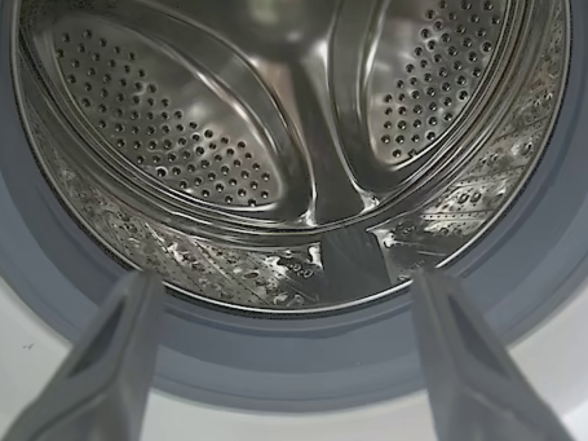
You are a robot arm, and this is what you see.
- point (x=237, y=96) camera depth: 74 centimeters
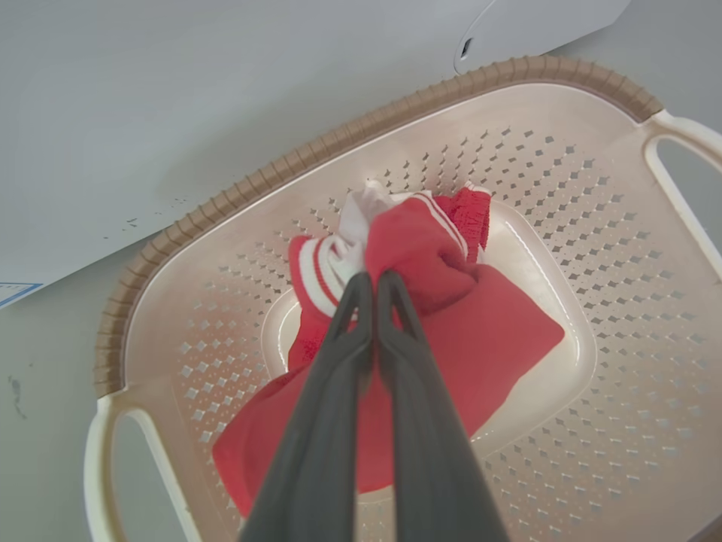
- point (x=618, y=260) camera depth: 24 centimeters
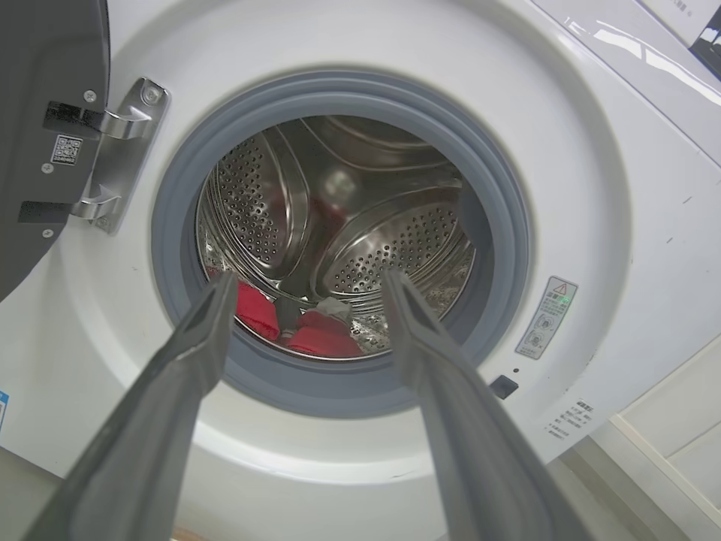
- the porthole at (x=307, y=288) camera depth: 83 centimeters
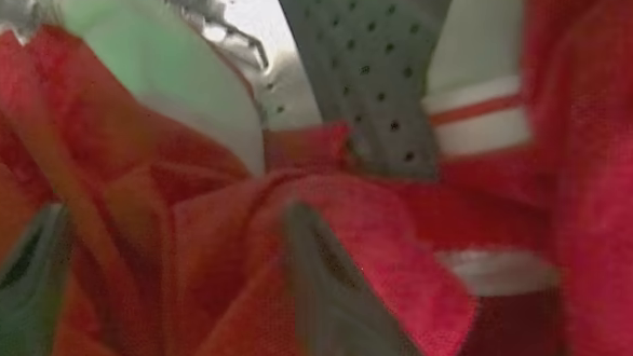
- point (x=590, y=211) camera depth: 13 centimeters
